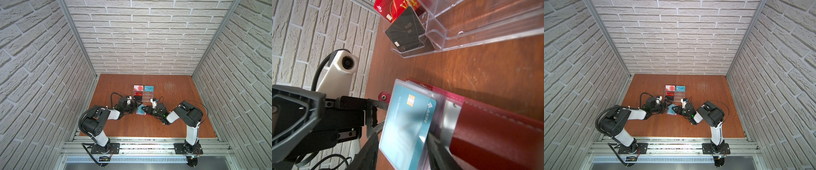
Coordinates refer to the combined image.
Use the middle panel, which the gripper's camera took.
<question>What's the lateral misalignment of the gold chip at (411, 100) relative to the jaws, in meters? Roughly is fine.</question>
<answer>right 0.01m</answer>
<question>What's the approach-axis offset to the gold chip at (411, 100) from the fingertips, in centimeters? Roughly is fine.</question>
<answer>roughly 2cm</answer>
